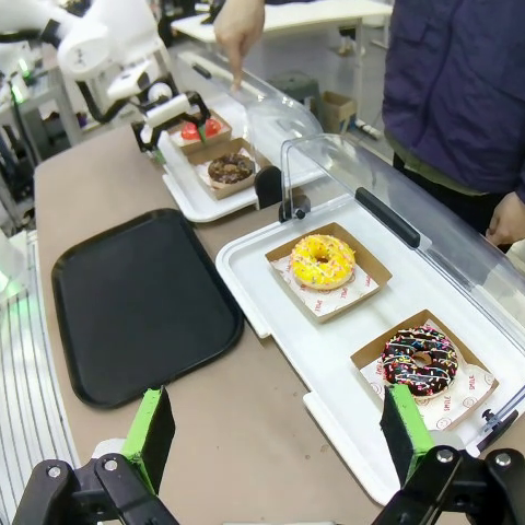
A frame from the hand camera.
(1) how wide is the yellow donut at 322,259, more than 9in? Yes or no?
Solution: No.
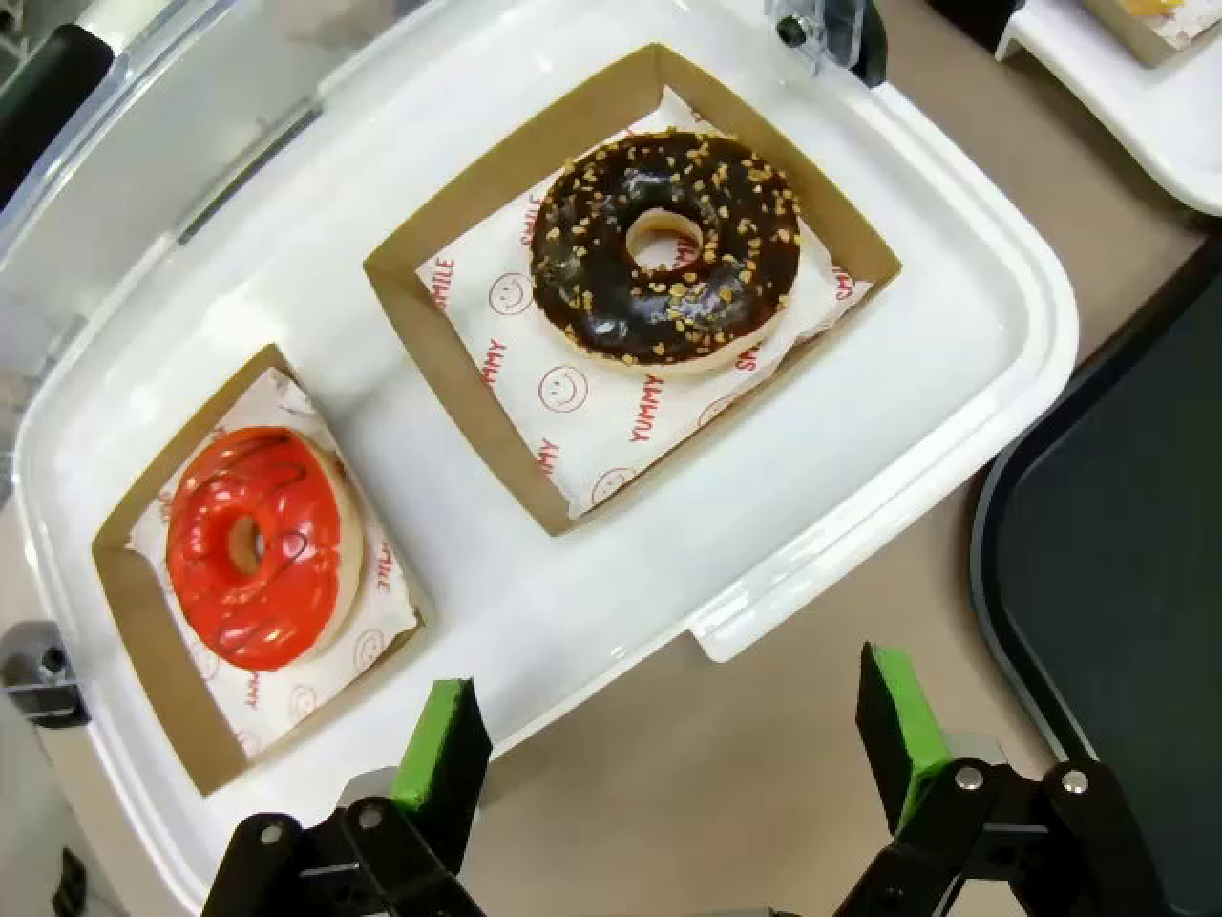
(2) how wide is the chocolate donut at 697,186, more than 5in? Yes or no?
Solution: No.
